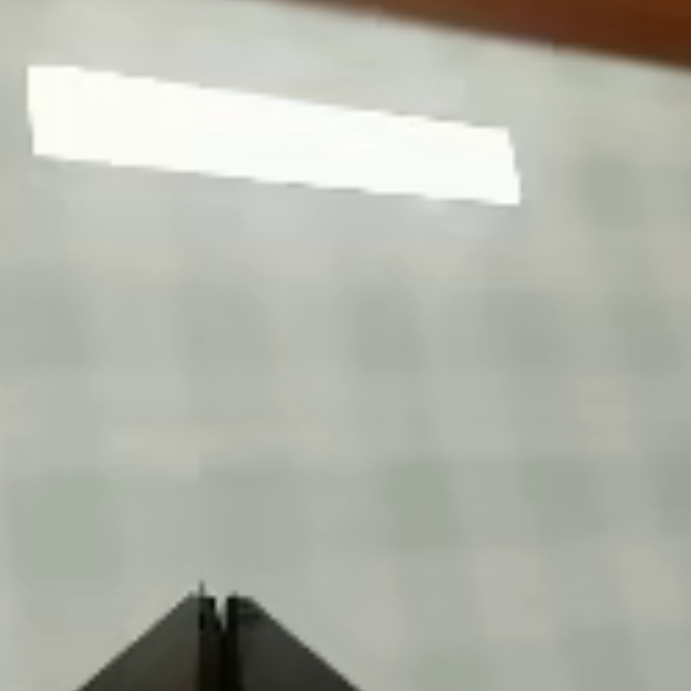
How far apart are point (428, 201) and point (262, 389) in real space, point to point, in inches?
Approximately 5.5 inches.

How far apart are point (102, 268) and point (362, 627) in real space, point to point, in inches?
Approximately 6.8 inches.

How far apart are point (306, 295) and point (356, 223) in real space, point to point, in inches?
Approximately 1.9 inches.

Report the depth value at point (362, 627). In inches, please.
Approximately 20.2 inches.

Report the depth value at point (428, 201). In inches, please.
Approximately 24.3 inches.

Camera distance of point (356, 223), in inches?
Approximately 23.2 inches.

